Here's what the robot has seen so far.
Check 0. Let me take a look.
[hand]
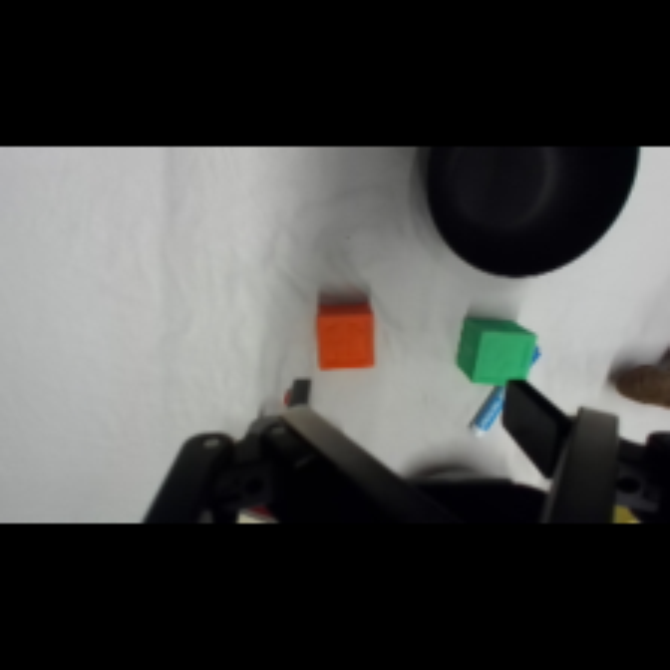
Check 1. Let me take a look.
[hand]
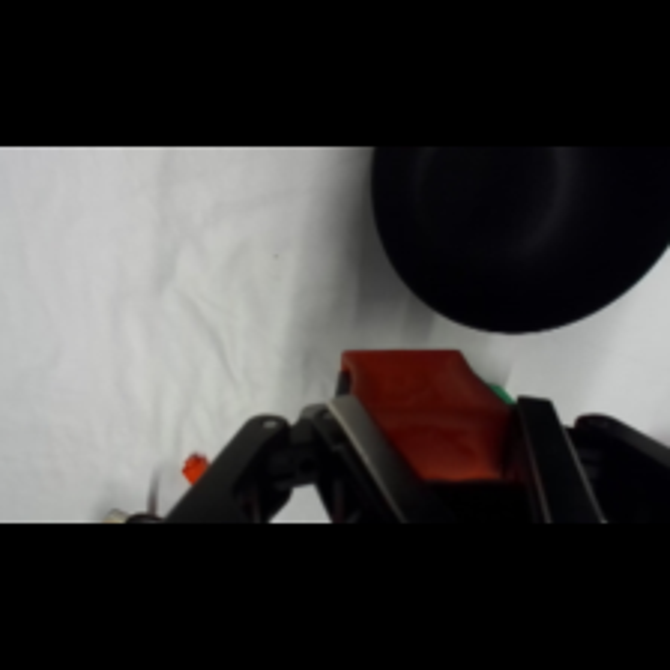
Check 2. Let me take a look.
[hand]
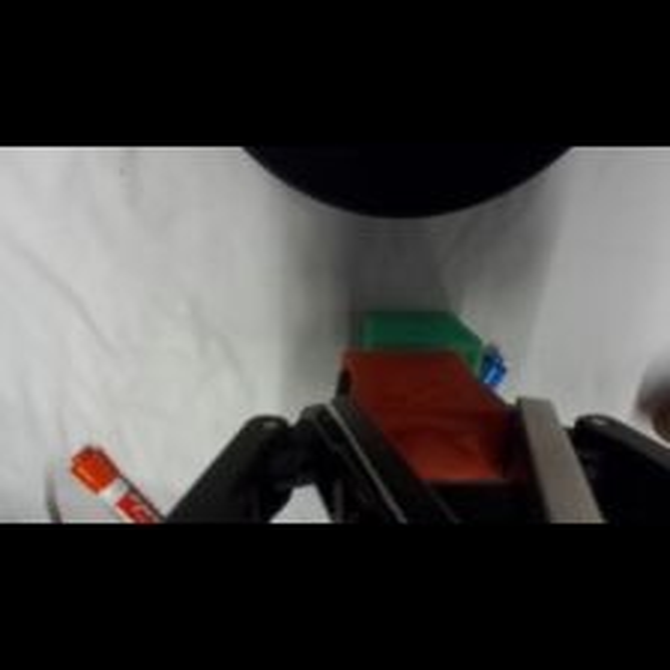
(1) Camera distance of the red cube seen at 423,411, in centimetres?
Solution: 11.8
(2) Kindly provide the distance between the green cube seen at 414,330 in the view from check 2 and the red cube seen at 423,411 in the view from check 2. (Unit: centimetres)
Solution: 7.8
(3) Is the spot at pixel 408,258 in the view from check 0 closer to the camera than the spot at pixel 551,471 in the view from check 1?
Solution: no
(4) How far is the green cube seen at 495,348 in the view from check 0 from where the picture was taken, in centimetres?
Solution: 36.1
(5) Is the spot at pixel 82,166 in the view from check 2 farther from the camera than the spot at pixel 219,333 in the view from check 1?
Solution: no
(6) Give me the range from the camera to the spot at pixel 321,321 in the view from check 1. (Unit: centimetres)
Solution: 27.8
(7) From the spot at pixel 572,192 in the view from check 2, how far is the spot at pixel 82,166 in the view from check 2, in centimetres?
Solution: 26.2
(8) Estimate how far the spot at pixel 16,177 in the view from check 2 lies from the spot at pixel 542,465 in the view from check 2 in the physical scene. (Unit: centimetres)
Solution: 27.4
